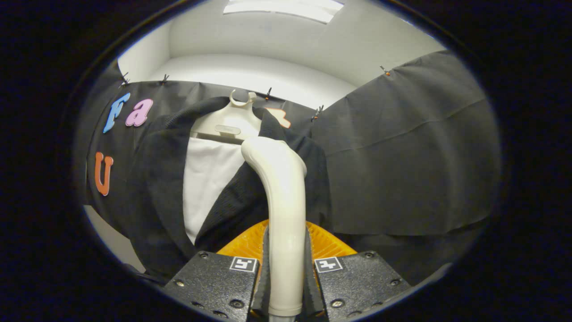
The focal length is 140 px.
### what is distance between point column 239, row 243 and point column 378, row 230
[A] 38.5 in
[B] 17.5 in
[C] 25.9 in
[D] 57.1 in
[B] 17.5 in

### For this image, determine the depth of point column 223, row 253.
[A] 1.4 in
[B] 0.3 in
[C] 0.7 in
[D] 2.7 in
[D] 2.7 in

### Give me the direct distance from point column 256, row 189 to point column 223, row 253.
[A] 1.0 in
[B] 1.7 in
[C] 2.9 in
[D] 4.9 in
[D] 4.9 in

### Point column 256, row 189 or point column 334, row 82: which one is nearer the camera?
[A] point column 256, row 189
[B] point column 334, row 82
[A] point column 256, row 189

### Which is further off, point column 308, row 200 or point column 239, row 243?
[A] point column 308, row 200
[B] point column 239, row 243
[A] point column 308, row 200

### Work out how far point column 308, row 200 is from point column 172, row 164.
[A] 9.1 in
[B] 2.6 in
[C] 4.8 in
[A] 9.1 in

